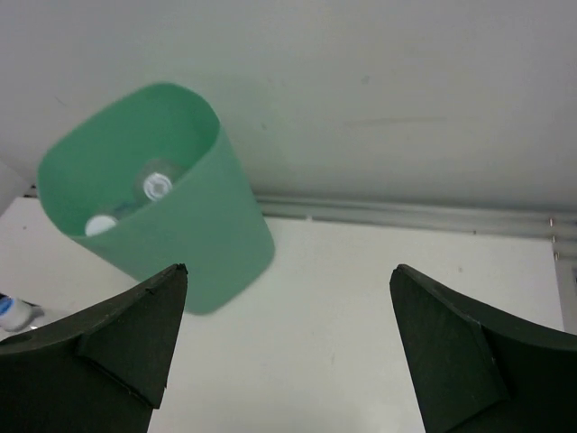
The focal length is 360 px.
Quick one: depth of pixel [118, 169]? About 51.1 centimetres from the camera.
Quick one: depth of pixel [452, 338]? About 9.3 centimetres from the camera.
Quick one: depth of pixel [126, 397]? About 9.5 centimetres from the camera.
Quick one: depth of pixel [533, 275]? About 46.9 centimetres from the camera.
Quick one: depth of pixel [451, 181]? About 54.8 centimetres from the camera.
Quick one: depth of pixel [551, 177]? About 48.9 centimetres from the camera.
Now find how far pixel [118, 169] is from pixel [452, 338]. The distance is about 52.4 centimetres.
What's the camera depth reading for pixel [500, 216]? I'd say 54.4 centimetres.
